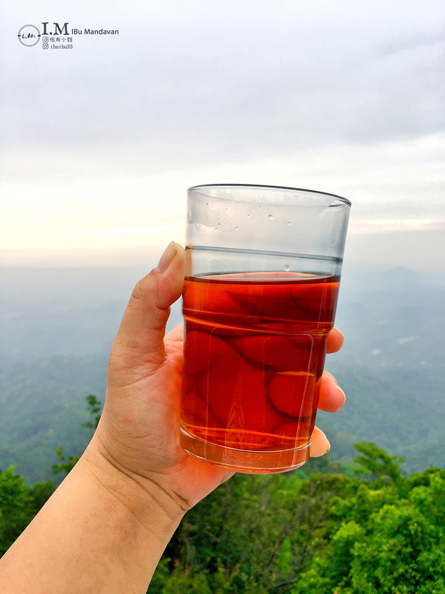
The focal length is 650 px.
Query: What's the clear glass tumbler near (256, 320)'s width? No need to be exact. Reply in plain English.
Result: About 7 centimeters, judging by the image.
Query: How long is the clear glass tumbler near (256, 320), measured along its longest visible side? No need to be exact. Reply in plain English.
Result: That's around 13 centimeters.
